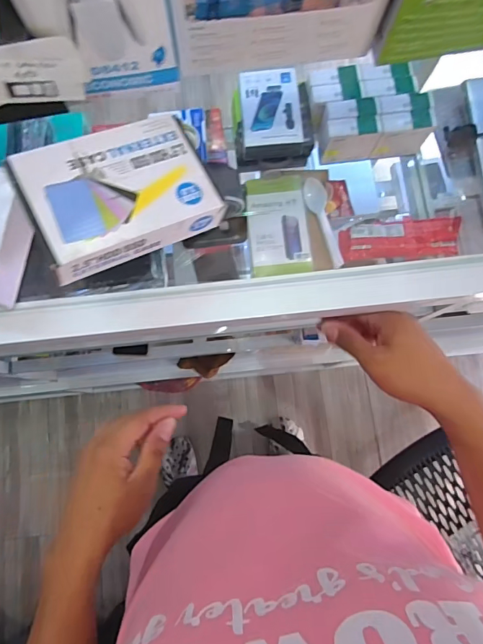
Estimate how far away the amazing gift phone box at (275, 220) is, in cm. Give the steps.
Edge pixels: (273, 176), (284, 275)
Physical span parallel to the image plane: about 15.2 cm
Span in pixels = sqrt((284 - 273)^2 + (275 - 176)^2) = 100 px
Focal length: about 420 px
Depth = focal length * physical span / span in pixels = 420 * 15.2 / 100 = 63.8 cm
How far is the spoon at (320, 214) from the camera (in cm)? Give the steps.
Edge pixels: (311, 177), (332, 268)
Physical span parallel to the image plane: about 14.3 cm
Span in pixels = sqrt((332 - 311)^2 + (268 - 177)^2) = 93 px
Depth = focal length * physical span / span in pixels = 420 * 14.3 / 93 = 64.6 cm
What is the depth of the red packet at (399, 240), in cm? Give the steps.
Edge pixels: (338, 244), (459, 234)
Physical span parallel to the image plane: about 18.2 cm
Span in pixels = sqrt((459 - 338)^2 + (244 - 234)^2) = 121 px
Depth = focal length * physical span / span in pixels = 420 * 18.2 / 121 = 63.2 cm
